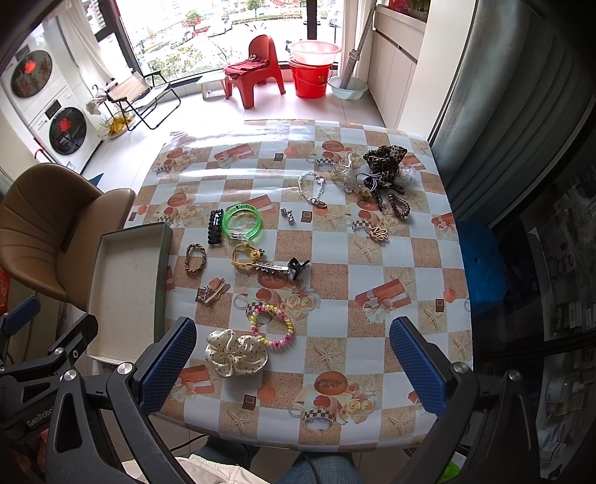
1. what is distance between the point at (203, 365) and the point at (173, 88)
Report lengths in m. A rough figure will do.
2.44 meters
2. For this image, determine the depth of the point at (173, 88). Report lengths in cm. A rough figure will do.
158 centimeters
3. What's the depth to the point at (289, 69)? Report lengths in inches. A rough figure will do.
59 inches
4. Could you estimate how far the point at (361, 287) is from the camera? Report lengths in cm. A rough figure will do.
37 centimeters
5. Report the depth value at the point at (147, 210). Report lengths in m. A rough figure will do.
0.46 meters
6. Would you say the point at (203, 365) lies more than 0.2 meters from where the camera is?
yes
